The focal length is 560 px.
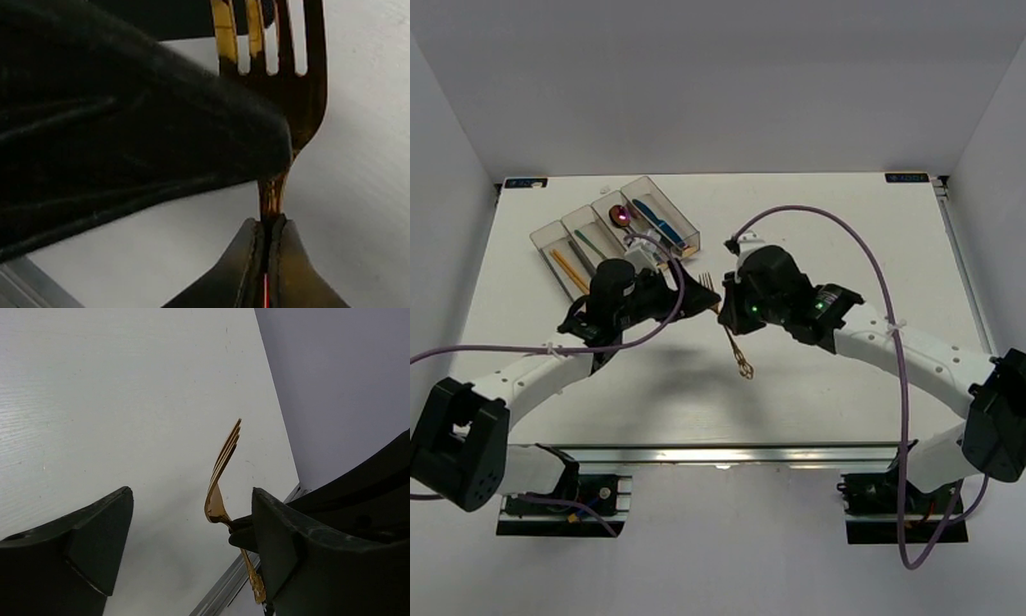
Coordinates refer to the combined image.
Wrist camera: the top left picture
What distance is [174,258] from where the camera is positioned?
352 mm

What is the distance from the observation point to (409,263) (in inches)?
11.19

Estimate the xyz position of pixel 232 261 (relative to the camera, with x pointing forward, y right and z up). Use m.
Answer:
(0.110, 0.006, -0.021)

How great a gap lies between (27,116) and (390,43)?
0.754ft

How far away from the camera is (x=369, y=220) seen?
294mm

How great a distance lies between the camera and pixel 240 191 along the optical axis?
12.98 inches

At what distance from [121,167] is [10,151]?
20 millimetres

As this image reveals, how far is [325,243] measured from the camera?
0.31 metres

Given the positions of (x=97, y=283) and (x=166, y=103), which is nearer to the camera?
(x=166, y=103)

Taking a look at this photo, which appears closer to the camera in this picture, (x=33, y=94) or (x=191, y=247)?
(x=33, y=94)

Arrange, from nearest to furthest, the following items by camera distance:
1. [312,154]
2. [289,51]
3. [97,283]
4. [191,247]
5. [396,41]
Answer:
[289,51] → [396,41] → [312,154] → [191,247] → [97,283]

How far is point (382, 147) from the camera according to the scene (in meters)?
0.29

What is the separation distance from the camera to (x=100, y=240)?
0.38 m

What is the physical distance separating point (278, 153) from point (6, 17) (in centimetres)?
5.5

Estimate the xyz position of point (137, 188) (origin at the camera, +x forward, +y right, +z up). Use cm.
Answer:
(11.6, -1.3, -0.7)

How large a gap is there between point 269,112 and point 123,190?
0.03 metres

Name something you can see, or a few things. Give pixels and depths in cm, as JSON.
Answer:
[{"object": "gold fork", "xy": [257, 33], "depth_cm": 13.6}]

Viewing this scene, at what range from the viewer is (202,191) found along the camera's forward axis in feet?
0.39
